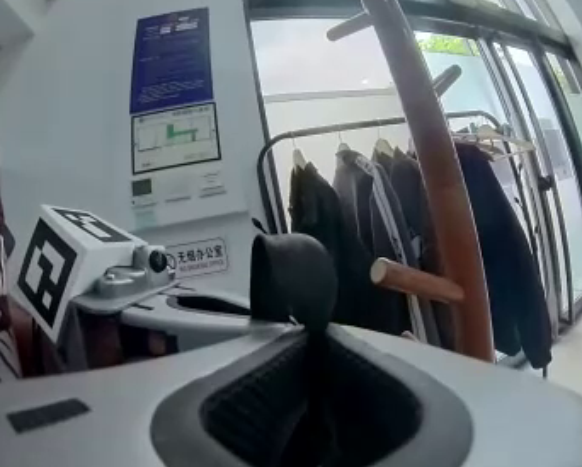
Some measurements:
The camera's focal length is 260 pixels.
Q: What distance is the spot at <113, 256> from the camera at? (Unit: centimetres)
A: 16.6 centimetres.
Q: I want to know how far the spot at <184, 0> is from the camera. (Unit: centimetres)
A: 77.8 centimetres.
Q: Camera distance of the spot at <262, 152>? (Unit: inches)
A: 30.4 inches.
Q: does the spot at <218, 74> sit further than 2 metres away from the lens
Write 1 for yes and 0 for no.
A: 0
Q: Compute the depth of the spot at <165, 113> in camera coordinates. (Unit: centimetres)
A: 76.7 centimetres.
